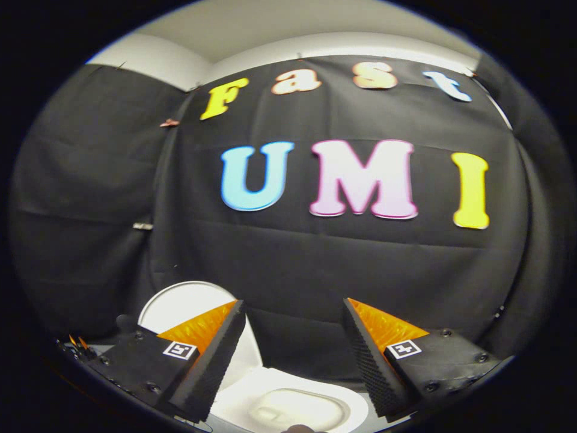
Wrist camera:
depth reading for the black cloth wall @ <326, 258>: 65.5 centimeters
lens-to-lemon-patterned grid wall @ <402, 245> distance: not visible
